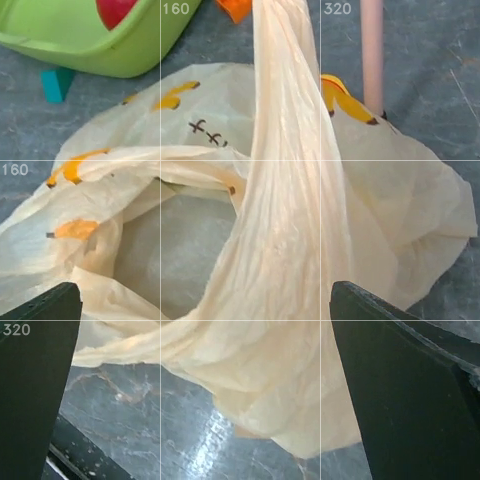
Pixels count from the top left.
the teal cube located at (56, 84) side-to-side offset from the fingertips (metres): 0.175 left
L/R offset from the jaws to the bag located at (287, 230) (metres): 0.033 right
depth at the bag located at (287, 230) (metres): 0.173
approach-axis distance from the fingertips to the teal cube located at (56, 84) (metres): 0.372
